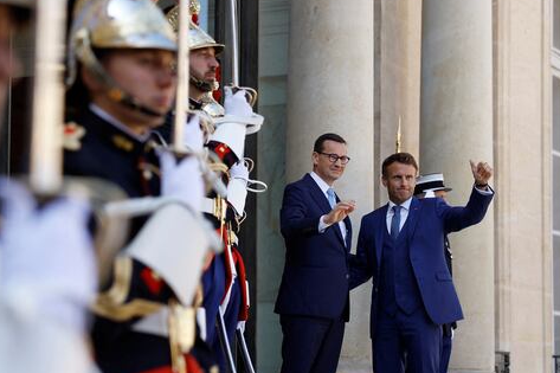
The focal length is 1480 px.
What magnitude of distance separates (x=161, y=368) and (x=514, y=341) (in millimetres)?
10174

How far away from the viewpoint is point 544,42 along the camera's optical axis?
13.5 metres

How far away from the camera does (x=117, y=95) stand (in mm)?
2972

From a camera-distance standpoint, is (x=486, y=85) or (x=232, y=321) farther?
(x=486, y=85)

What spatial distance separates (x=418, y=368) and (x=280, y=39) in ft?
9.82

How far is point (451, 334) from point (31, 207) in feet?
26.5

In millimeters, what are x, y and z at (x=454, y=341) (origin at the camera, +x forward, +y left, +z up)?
(10823, -1270, -1133)

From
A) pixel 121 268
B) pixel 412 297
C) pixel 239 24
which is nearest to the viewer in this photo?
pixel 121 268

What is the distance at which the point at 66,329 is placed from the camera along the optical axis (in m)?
1.52

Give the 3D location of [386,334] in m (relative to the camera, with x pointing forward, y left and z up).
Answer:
(8.08, -0.58, -0.81)

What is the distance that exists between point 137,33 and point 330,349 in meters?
4.84

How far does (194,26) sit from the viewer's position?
238 inches

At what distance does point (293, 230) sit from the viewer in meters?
7.55

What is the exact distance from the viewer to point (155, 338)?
114 inches

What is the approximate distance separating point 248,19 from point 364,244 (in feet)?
7.70

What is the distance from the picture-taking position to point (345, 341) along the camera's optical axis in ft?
30.4

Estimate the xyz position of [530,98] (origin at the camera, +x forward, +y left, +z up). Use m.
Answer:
(13.15, -2.21, 0.77)

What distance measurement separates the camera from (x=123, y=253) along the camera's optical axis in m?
2.76

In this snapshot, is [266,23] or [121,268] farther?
[266,23]

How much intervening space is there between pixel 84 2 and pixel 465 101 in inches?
314

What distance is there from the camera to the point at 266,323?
32.7 feet

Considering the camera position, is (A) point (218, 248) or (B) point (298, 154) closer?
(A) point (218, 248)

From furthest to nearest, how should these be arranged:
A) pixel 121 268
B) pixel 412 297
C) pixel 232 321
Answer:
pixel 412 297 > pixel 232 321 > pixel 121 268
